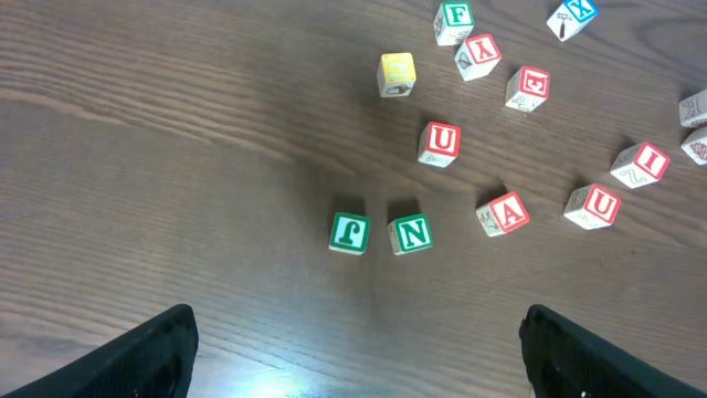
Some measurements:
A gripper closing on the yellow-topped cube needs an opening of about 3.6 centimeters.
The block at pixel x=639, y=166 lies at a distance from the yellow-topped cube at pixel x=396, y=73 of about 25.2 centimeters.
